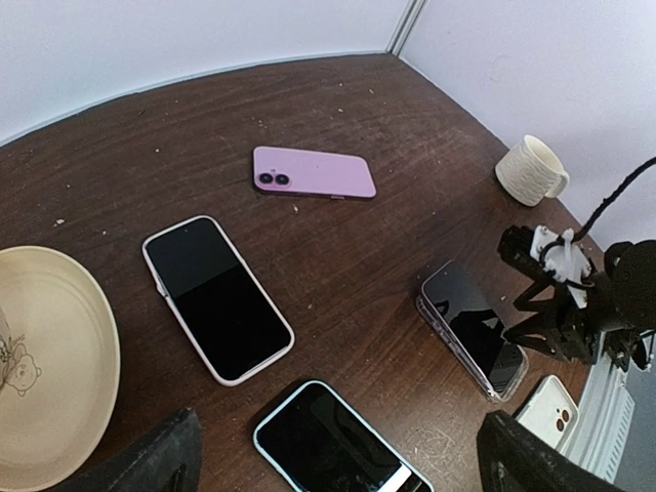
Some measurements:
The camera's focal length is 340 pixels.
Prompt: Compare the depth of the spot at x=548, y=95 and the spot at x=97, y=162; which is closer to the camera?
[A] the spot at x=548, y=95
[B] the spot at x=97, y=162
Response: [B]

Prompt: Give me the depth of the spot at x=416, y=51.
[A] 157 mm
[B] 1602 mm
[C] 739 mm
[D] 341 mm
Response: [C]

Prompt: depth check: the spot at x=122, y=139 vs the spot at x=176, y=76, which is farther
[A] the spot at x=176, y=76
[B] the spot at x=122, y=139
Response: [A]

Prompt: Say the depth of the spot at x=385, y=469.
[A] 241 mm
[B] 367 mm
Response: [A]

